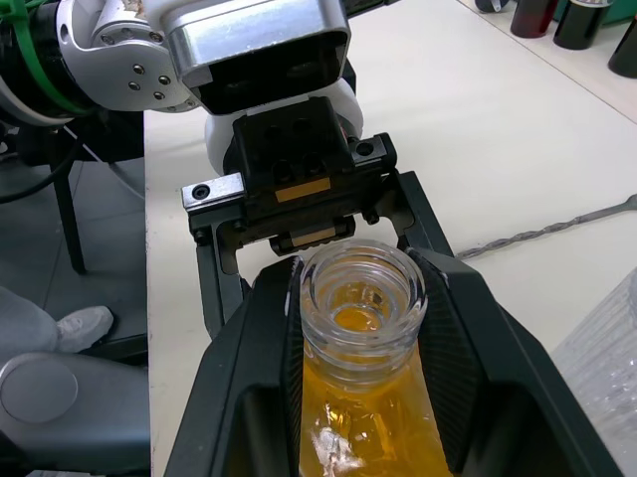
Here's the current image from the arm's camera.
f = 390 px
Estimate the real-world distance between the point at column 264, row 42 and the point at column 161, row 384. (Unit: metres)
0.176
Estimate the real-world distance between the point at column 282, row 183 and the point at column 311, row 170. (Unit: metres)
0.011
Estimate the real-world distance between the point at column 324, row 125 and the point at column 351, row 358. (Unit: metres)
0.077
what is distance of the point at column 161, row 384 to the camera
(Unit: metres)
0.197
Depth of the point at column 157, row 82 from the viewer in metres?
0.198
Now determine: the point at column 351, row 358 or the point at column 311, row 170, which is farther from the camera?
point at column 311, row 170
